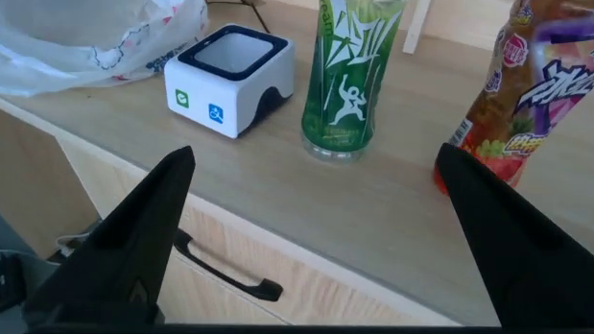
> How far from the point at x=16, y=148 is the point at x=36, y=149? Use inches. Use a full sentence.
A string stretched from the point at x=36, y=149 to the point at x=16, y=148 would measure 2.1 in.
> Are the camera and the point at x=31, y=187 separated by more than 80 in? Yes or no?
No.
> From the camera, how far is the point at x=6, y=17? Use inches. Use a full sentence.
Along the camera's viewing axis, the point at x=6, y=17 is 16.3 in out.
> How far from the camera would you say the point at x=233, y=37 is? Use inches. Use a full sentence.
The camera's distance to the point at x=233, y=37 comes out to 13.8 in.
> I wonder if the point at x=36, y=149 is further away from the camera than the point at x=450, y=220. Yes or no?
Yes.
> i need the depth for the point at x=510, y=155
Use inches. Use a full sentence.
The depth at the point at x=510, y=155 is 9.4 in.
